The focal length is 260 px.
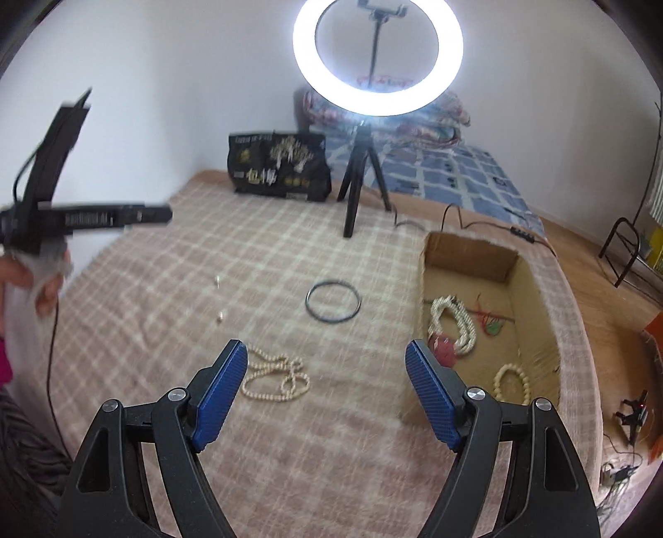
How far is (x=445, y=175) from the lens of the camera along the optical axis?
0.747 metres

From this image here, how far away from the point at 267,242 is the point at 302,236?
61 millimetres

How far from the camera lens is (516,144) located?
1.081m

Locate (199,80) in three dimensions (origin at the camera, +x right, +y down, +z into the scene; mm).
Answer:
(-353, -541, 488)

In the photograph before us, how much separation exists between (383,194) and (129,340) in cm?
50.1

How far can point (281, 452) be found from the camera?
191 mm

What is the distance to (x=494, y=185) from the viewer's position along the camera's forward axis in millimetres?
752

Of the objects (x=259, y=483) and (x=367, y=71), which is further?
(x=367, y=71)

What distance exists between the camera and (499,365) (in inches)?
9.56

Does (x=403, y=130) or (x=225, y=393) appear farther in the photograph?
(x=403, y=130)

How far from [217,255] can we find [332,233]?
20.0 cm

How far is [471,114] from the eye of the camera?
3.621 feet

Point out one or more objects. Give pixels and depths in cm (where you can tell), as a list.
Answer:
- cable (523, 234)
- pearl strand (451, 325)
- cardboard box (464, 248): 34.1 cm
- red strap (443, 350): 20.2 cm
- loose pearl necklace (275, 375)
- bead bracelet (511, 383)

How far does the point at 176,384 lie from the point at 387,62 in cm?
167.9

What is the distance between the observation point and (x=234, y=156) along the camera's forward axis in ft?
1.679

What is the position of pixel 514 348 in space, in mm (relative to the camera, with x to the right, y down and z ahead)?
(246, 96, 258)

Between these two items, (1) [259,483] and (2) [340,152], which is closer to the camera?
(1) [259,483]

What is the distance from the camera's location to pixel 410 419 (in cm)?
19.9
